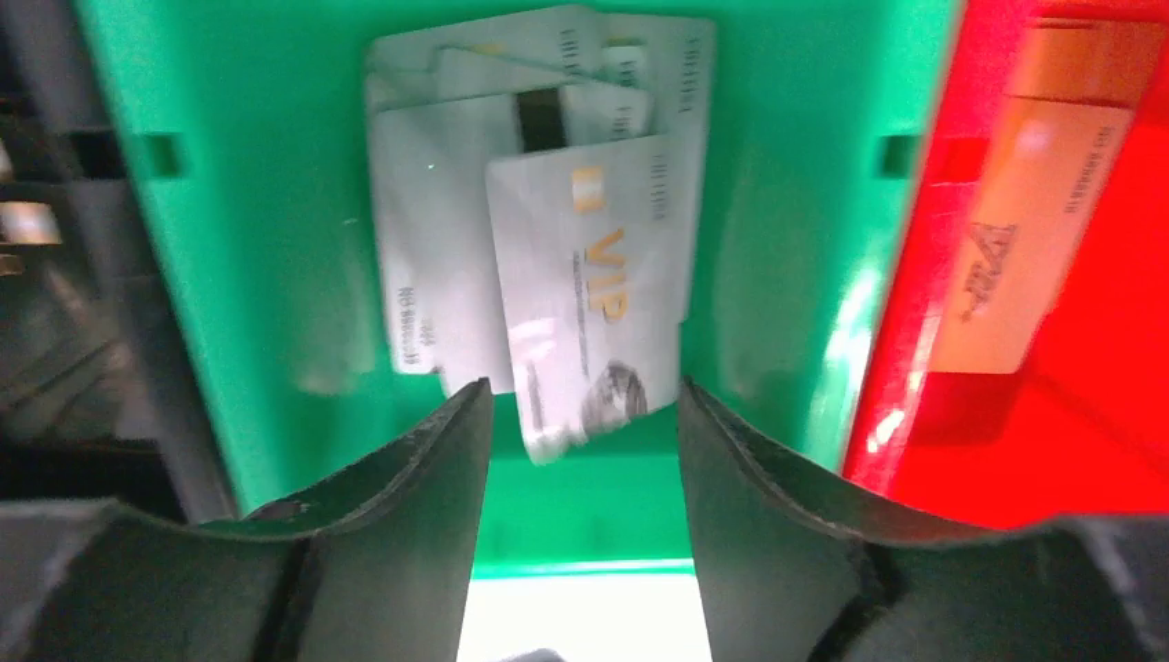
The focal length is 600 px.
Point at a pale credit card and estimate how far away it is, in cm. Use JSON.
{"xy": [578, 199], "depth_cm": 17.0}
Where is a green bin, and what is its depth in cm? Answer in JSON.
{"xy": [229, 72], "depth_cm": 10.7}
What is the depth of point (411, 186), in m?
0.167
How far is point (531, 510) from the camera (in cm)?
19.4
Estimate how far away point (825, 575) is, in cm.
6.0
